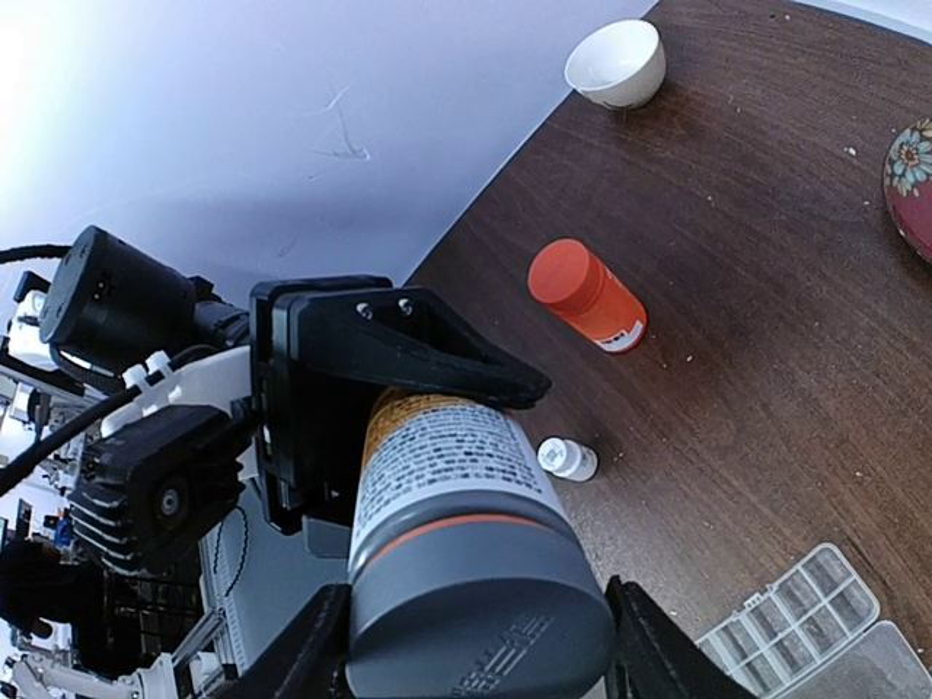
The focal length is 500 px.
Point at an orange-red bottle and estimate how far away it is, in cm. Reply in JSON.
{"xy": [568, 280], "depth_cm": 33.6}
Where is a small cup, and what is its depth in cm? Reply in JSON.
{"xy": [632, 50], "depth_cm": 46.5}
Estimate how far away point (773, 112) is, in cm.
37.4
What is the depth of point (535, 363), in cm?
46.7
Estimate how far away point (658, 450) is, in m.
0.36
